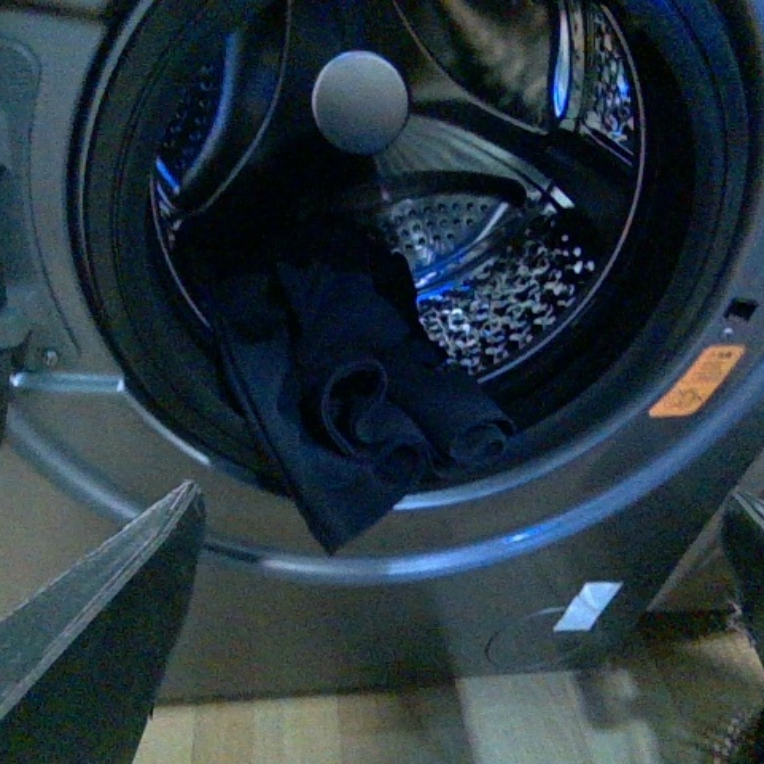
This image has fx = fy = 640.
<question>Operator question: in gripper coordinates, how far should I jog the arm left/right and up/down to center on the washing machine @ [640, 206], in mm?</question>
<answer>right 152, then down 37</answer>
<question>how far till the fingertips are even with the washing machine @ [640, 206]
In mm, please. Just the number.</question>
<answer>346</answer>
